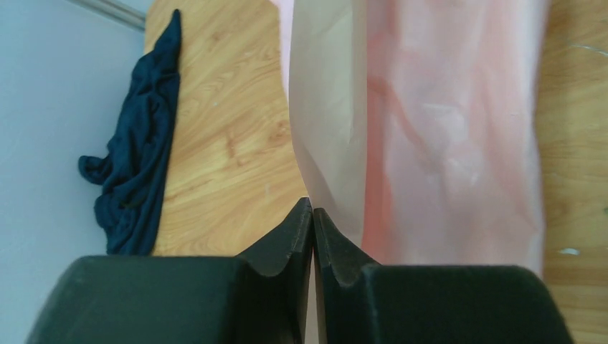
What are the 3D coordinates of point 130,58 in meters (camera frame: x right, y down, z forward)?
(-0.392, -0.256, 0.672)

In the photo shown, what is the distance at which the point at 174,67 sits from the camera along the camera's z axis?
1.696 ft

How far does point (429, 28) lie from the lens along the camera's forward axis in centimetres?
18.1

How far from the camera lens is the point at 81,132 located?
0.574 metres

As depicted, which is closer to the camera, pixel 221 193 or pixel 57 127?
pixel 221 193

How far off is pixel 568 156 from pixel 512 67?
58 millimetres

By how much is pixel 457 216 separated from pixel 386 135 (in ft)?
0.201

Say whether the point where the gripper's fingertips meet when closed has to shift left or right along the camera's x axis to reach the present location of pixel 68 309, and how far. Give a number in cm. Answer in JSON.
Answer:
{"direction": "left", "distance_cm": 2.4}

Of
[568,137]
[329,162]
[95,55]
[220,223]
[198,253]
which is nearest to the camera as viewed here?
[329,162]

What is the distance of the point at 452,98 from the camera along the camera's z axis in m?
0.173

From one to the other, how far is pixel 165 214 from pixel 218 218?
0.156m

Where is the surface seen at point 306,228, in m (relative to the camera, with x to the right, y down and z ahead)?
(-0.001, 0.019, 0.109)

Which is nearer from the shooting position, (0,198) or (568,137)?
(568,137)

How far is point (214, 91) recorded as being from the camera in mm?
429

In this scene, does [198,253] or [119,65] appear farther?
[119,65]

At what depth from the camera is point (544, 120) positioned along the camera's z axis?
0.170m

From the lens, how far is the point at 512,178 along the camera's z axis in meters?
0.148

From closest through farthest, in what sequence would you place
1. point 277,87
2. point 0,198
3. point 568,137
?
point 568,137 < point 277,87 < point 0,198

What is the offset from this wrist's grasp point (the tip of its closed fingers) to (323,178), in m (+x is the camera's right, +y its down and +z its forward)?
(0.007, -0.017, -0.014)

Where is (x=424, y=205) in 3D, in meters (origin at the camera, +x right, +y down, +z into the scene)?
(0.068, 0.018, 0.182)

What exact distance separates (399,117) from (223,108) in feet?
0.927

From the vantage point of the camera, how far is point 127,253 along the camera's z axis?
47.8 centimetres

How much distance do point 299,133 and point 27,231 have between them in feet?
1.924

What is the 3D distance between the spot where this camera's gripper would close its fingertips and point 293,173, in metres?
0.153

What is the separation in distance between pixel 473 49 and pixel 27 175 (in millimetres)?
655

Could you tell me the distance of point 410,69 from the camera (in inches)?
7.24

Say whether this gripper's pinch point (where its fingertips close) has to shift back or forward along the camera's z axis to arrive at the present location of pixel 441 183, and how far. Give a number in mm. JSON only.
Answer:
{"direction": "forward", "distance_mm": 28}
